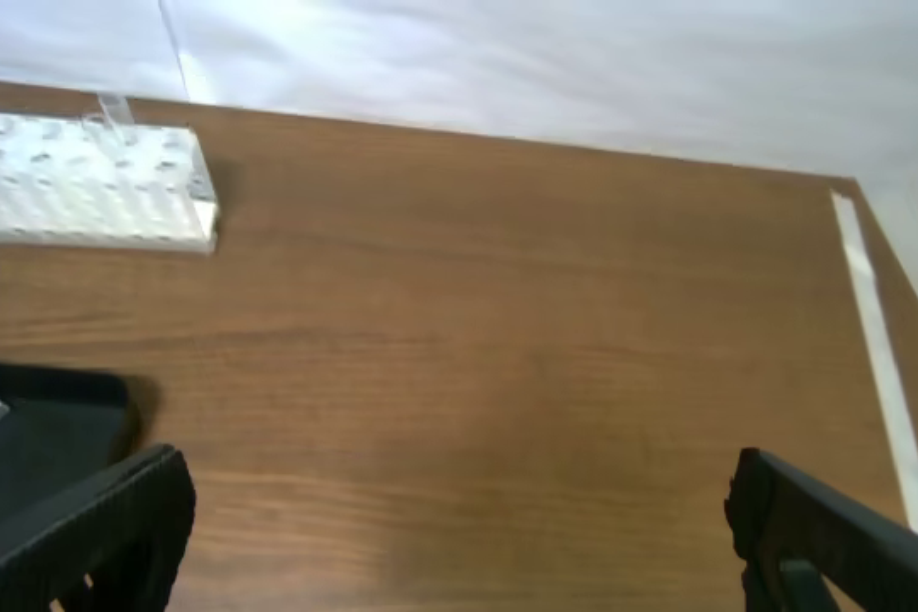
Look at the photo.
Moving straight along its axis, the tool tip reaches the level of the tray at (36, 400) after 23 cm.
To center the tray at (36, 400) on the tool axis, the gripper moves 30 cm to the left and 16 cm down.
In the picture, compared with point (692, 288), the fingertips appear lower.
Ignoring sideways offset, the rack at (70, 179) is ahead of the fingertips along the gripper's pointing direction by 32 cm.
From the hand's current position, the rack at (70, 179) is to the left.
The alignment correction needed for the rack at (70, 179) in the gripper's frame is 29 cm to the left and 3 cm down.
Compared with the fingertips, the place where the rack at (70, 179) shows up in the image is higher.
